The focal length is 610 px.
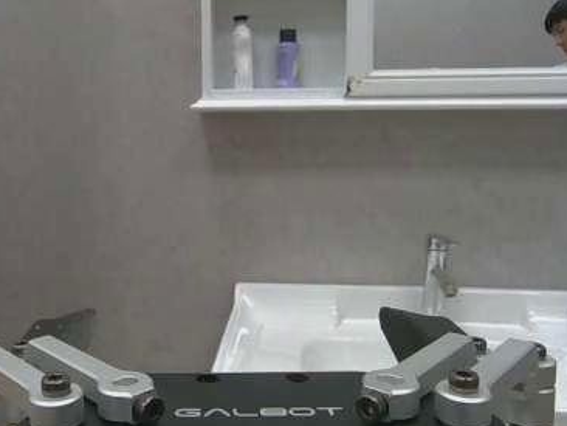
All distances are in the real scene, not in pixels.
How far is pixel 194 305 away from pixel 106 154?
0.389m

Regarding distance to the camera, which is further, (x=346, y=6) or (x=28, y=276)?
(x=28, y=276)

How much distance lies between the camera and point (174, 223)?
1.322m

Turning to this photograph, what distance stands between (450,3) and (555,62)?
0.225m

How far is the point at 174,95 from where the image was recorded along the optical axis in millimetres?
1283

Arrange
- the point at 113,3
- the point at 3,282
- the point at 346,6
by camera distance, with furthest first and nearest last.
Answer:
1. the point at 3,282
2. the point at 113,3
3. the point at 346,6

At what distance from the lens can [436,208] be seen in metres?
1.307

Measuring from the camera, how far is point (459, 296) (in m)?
1.308

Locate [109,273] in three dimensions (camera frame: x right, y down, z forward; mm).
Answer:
(-393, 136, 1341)

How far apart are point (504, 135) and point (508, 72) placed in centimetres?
16.5

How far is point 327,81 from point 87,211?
1.956 ft

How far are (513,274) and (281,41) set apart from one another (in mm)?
679

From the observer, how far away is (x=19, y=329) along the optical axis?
136.5 centimetres

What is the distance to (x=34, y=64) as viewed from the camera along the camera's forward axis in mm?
1278

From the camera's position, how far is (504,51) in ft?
3.892

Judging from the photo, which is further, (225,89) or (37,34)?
(37,34)

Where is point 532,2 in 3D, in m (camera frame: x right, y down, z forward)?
(0.458, -0.393, 1.166)

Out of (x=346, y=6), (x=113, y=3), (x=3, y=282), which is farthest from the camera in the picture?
(x=3, y=282)

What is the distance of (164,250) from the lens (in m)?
1.331

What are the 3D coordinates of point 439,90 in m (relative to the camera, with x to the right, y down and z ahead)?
(0.286, -0.229, 1.163)

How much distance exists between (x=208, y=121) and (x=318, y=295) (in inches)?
17.15

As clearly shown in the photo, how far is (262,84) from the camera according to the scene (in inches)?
50.16

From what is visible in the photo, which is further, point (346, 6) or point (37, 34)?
point (37, 34)
